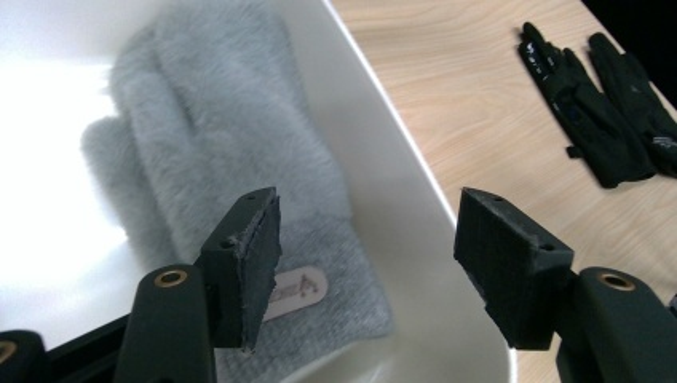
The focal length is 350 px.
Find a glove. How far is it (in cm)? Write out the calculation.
Pixel: (601, 133)
Edges: (523, 41), (631, 180)
Apparent size = √((631 - 523)² + (180 - 41)²) = 176 px
True size ≈ 19.1 cm
Distance = focal length · true size / apparent size = 350 · 19.1 / 176 = 38.0 cm
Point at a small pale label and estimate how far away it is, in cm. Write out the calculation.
Pixel: (299, 291)
Edges: (285, 273), (298, 309)
Apparent size = √((298 - 285)² + (309 - 273)²) = 38 px
True size ≈ 1.6 cm
Distance = focal length · true size / apparent size = 350 · 1.6 / 38 = 14.7 cm
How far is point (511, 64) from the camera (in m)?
0.389
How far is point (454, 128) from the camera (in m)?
0.315
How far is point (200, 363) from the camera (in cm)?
4.7
